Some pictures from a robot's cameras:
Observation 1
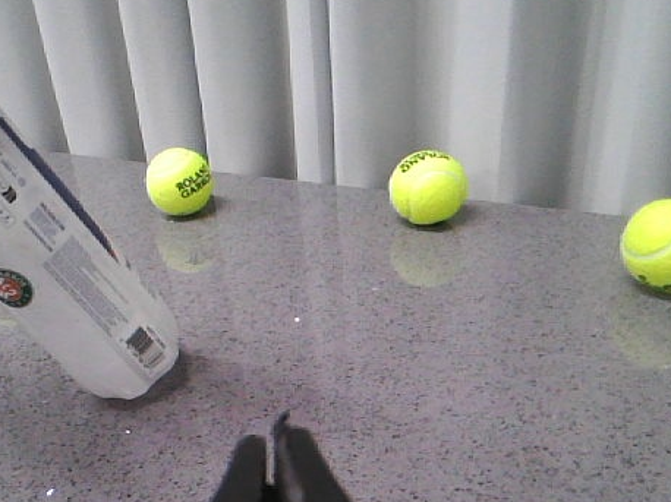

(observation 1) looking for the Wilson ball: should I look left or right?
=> Left
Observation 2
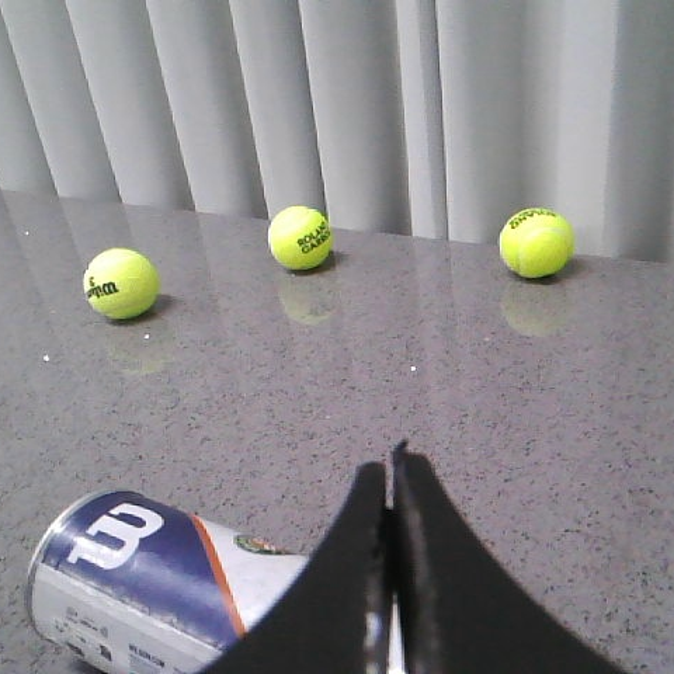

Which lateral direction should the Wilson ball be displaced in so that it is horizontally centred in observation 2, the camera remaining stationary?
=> Left
